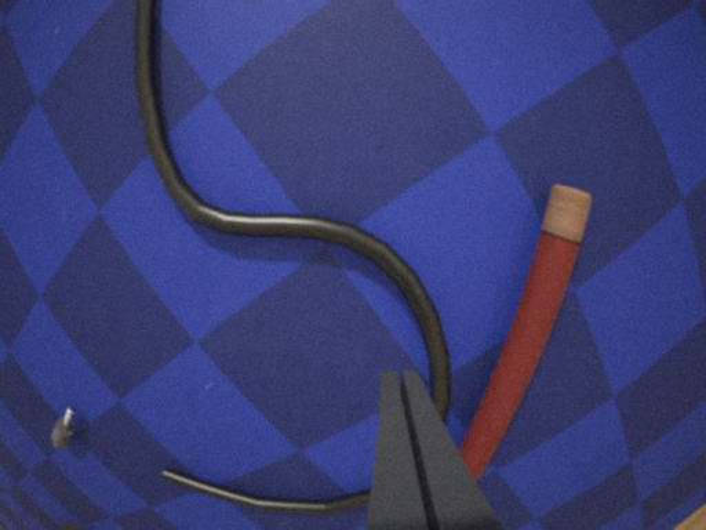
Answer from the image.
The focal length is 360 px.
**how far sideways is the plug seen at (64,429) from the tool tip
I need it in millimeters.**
My estimate is 144 millimeters to the left.

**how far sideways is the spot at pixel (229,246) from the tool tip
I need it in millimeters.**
My estimate is 46 millimeters to the left.

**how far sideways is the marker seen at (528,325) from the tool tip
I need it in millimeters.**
My estimate is 36 millimeters to the right.

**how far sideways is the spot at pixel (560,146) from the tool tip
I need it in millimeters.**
My estimate is 45 millimeters to the right.

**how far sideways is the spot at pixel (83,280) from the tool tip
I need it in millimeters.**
My estimate is 106 millimeters to the left.

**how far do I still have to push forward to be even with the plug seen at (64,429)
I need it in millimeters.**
18 millimeters in the pointing direction.

